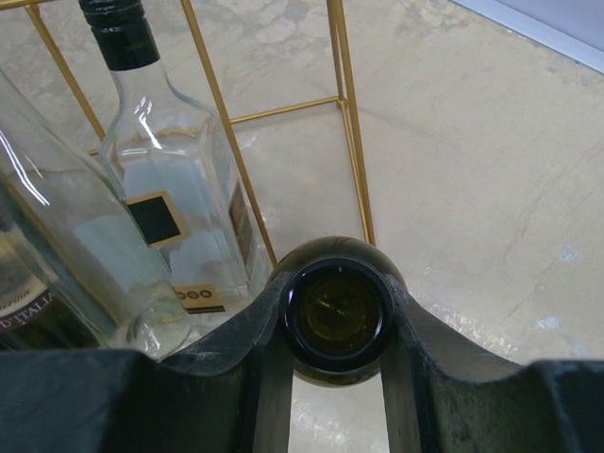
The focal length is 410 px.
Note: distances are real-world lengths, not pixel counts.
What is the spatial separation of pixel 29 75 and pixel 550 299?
59.5 cm

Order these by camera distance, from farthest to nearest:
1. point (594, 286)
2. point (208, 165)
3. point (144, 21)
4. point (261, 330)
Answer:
point (594, 286) → point (208, 165) → point (144, 21) → point (261, 330)

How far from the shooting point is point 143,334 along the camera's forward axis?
15.30 inches

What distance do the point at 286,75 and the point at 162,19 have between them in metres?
0.154

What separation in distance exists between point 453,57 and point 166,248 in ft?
1.103

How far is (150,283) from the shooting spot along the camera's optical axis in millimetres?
347

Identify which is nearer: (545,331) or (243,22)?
(545,331)

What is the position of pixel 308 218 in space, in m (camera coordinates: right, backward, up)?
(0.007, -0.414, 0.008)

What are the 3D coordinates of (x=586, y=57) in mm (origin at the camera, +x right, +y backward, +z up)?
(292, -392, 174)

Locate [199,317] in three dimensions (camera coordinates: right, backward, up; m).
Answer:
(-0.085, -0.351, -0.076)

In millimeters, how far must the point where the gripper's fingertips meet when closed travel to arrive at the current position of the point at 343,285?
30

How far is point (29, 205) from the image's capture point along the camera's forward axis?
291 mm

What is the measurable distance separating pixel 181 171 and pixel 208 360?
199 millimetres

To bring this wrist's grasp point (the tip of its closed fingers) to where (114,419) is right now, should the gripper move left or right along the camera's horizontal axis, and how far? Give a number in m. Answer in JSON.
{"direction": "left", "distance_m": 0.027}

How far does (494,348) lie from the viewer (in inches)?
14.64

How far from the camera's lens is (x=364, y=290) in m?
0.118

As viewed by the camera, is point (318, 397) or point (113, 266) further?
point (318, 397)

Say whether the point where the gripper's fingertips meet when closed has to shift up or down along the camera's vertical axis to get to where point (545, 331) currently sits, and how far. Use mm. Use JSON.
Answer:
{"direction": "down", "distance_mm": 72}

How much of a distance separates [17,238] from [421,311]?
317 mm

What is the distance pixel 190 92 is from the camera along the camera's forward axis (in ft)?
1.471

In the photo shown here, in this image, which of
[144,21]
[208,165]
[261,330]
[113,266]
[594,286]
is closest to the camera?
[261,330]

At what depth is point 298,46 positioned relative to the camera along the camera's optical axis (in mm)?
437

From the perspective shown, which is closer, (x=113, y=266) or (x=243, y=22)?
(x=113, y=266)

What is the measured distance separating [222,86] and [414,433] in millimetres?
428

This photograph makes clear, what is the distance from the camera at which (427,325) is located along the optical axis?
0.092 meters

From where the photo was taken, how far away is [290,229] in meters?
0.415

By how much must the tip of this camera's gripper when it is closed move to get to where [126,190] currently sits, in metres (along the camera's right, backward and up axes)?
(-0.120, -0.117, 0.051)
